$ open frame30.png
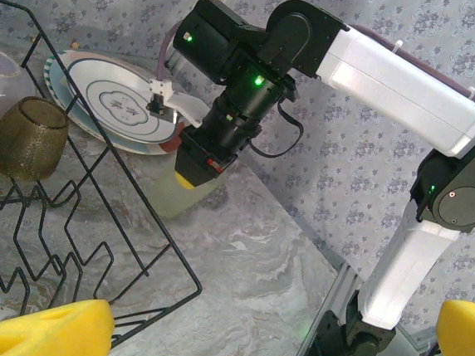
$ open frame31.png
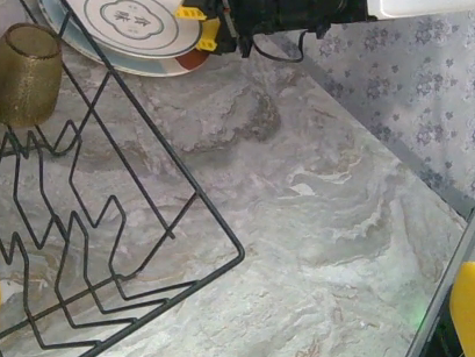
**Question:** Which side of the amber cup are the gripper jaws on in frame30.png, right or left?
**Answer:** Right

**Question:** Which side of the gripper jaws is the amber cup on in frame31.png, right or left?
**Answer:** Left

